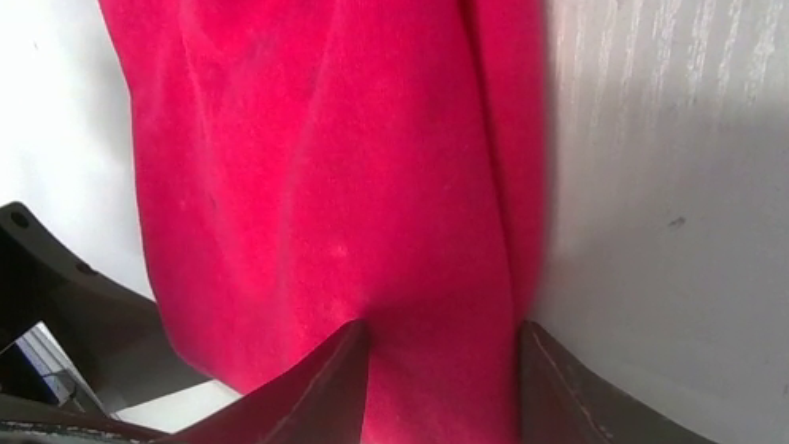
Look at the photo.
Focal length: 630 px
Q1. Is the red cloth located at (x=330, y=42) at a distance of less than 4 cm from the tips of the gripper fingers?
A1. nope

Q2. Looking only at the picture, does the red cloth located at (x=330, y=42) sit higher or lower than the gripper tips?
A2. higher

